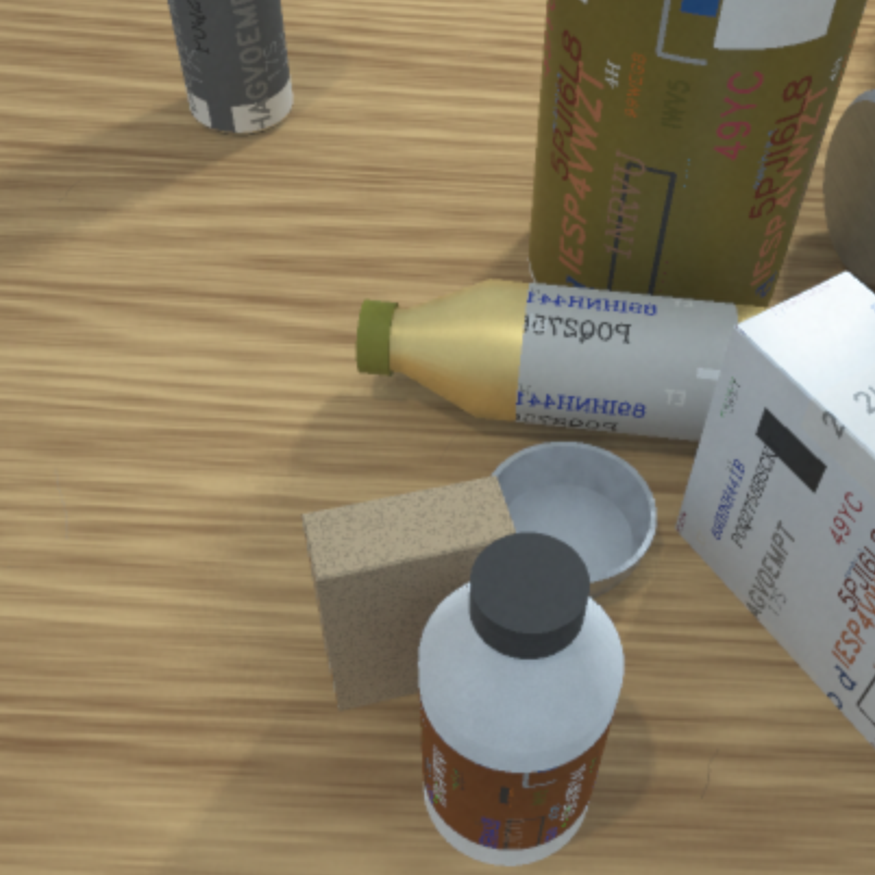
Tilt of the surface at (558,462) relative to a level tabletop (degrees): 78
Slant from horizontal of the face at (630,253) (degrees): 90
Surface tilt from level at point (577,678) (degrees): 59
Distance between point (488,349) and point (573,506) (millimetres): 70
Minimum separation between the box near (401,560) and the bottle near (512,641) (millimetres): 13
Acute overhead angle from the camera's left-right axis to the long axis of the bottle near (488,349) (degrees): 8
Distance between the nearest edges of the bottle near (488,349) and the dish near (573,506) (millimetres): 13
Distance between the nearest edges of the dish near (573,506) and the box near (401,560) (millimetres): 11
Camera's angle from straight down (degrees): 40
